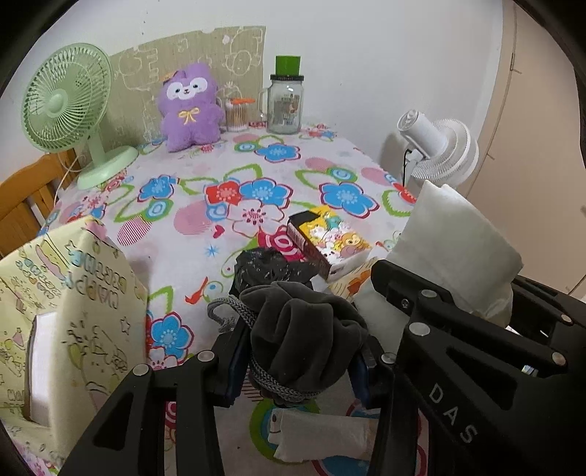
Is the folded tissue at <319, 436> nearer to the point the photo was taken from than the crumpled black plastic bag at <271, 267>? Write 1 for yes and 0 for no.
1
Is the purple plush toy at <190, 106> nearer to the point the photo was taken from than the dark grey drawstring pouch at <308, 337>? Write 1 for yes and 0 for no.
0
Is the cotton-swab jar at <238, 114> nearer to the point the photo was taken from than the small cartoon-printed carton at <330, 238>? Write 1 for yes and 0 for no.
0
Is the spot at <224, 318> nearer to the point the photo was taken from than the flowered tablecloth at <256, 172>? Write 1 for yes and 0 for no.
1
